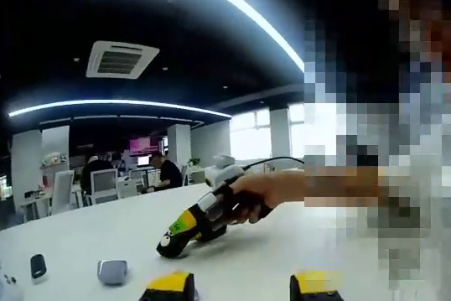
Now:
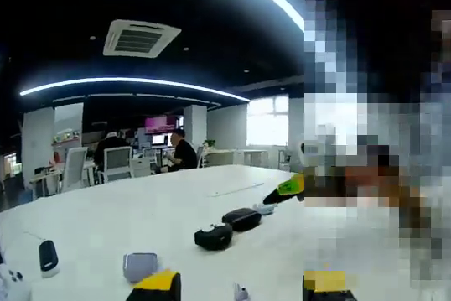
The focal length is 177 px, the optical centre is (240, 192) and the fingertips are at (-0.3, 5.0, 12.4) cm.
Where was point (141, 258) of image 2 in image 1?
[113, 265]
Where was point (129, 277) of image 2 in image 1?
[104, 281]
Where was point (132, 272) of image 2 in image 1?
[105, 277]
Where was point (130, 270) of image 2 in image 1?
[103, 275]
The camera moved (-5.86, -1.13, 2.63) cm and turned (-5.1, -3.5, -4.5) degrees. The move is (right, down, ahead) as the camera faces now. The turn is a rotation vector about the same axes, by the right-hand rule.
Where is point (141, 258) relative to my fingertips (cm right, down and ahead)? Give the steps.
Same point in image 1: (113, 265)
Lens distortion: too large to triangulate
Depth ≈ 20.1 cm
Right of the camera ≈ -13.6 cm
Down from the camera ≈ 9.0 cm
Offset = (right, down, depth) - fingertips = (-13.6, 9.0, 20.1) - (-0.3, 5.0, 12.4) = (-13.3, 4.0, 7.7) cm
Between the fingers? no
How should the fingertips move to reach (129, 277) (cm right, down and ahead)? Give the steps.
Same point in image 1: (104, 281)
Lens distortion: too large to triangulate
Depth ≈ 18.1 cm
Right of the camera ≈ -14.8 cm
Down from the camera ≈ 11.4 cm
Offset = (right, down, depth) - fingertips = (-14.8, 11.4, 18.1) - (-0.3, 5.0, 12.4) = (-14.5, 6.4, 5.7) cm
Between the fingers? no
